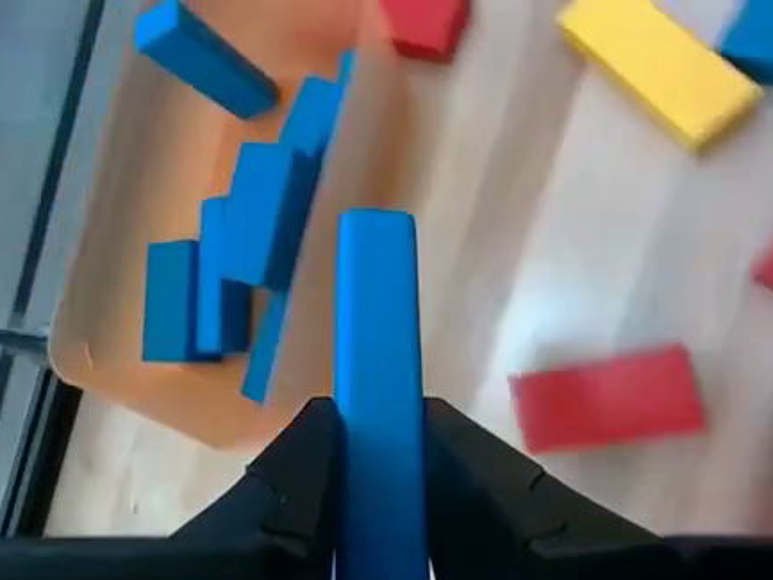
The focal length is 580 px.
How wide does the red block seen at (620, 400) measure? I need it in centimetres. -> 2.9 centimetres.
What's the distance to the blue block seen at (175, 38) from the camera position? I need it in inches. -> 9.4 inches.
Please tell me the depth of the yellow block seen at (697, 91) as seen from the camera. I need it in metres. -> 0.199 metres.
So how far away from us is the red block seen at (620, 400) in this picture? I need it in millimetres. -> 201 millimetres.
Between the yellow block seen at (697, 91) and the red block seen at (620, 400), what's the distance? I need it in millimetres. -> 111 millimetres.
